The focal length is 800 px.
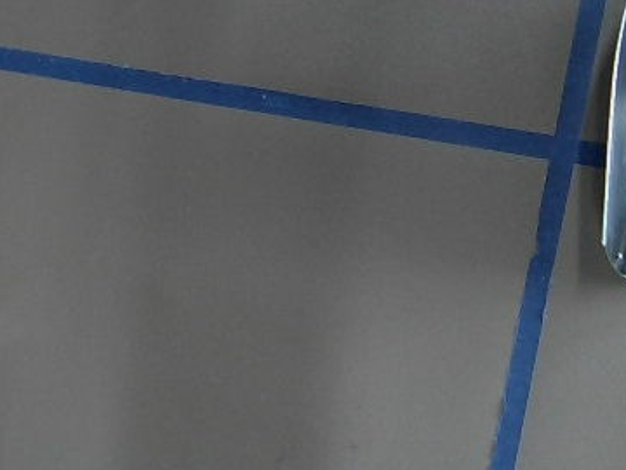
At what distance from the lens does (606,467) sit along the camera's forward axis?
0.335 meters

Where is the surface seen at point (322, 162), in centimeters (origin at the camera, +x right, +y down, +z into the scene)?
(0.4, -3.1, 34.3)

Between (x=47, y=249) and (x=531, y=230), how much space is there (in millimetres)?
209

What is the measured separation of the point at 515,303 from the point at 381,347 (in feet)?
0.193

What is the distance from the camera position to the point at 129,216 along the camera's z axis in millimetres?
351

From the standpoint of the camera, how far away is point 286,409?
34.7 centimetres

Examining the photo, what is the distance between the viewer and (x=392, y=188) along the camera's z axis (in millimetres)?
340

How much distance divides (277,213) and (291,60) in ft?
0.214

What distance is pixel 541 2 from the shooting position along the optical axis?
0.333m

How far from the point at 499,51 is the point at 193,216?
0.146m

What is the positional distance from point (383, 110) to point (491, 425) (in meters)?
0.140

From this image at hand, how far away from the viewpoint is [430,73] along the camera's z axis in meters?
0.337

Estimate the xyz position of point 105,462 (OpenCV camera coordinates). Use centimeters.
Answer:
(-9.2, 10.1, 35.4)

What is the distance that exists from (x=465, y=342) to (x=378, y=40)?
0.132 m

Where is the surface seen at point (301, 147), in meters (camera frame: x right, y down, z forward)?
(-0.005, -0.037, 0.343)

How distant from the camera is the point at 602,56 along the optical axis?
1.090 feet

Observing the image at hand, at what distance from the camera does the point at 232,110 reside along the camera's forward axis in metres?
0.346

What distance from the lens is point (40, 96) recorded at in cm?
35.3
